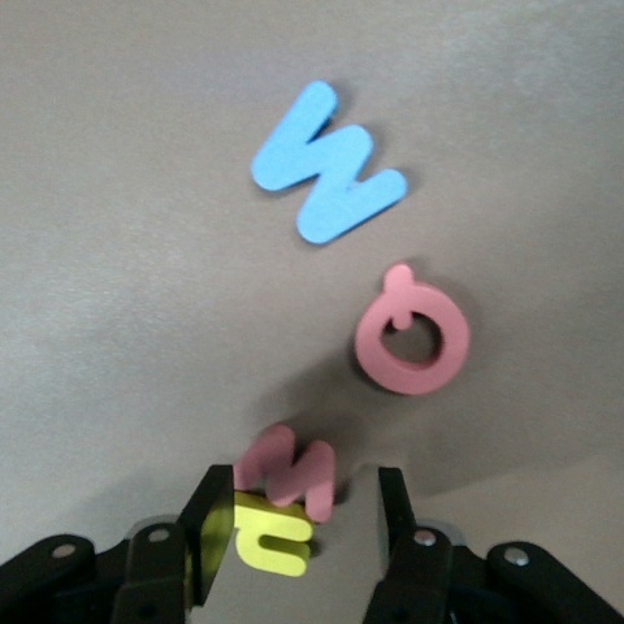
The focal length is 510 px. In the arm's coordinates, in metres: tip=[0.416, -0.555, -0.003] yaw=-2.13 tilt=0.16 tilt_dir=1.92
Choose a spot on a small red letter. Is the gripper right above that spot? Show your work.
Small red letter: at (287, 471)
Where the gripper would land: (303, 508)
Gap right in the image ≈ -0.005 m
Gap up in the image ≈ 0.015 m
Image right, in the arm's axes = (cos(yaw), sin(yaw)) = (cos(-2.13), sin(-2.13)) = (-0.531, -0.848)
Image up, in the arm's axes = (-sin(yaw), cos(yaw)) = (0.848, -0.531)
Move = gap right × image right + gap up × image up = -0.005 × (-0.531, -0.848) + 0.015 × (0.848, -0.531) = (0.015, -0.004) m
Goal = tip + move = (0.416, -0.555) + (0.015, -0.004) = (0.431, -0.559) m
Distance to move = √(0.015² + (-0.004)²) = 0.016 m
Lined up (within 0.02 m)? 0.016 < 0.02, so yes
